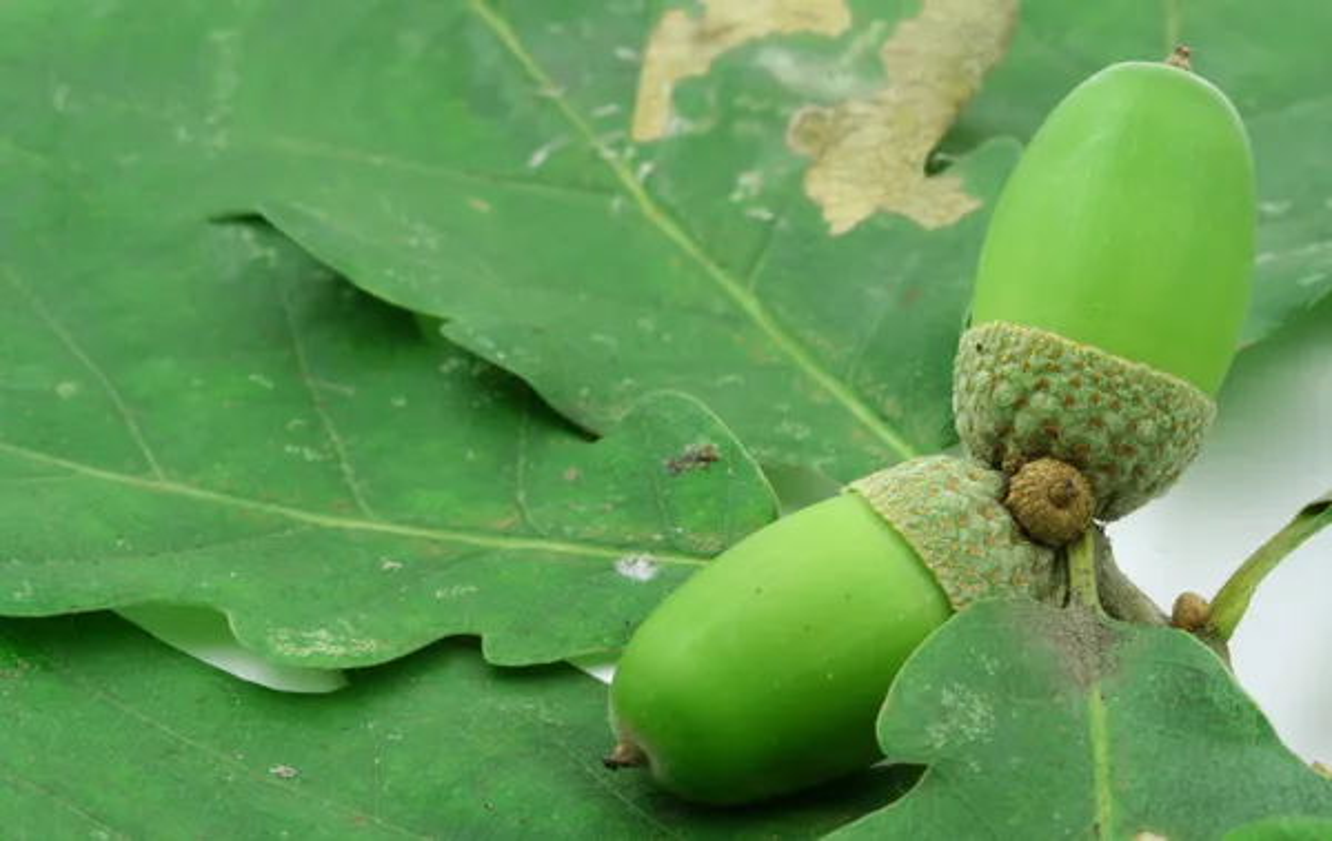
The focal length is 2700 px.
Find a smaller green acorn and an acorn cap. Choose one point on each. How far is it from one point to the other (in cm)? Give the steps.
Smaller green acorn: pixel (1113, 285), depth: about 15.9 cm
Acorn cap: pixel (1075, 413), depth: about 16.0 cm
Gap across the image: about 0.8 cm
Depth gap = 16.0 - 15.9 = 0.1 cm
Total distance = sqrt(gap across the image^2 + depth gap^2) = sqrt(0.8^2 + 0.1^2) = 0.8 cm
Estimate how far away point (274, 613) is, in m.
0.17
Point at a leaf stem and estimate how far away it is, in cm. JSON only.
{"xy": [1084, 571], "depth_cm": 16.1}
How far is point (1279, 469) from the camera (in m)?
0.20
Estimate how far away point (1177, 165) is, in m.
0.16
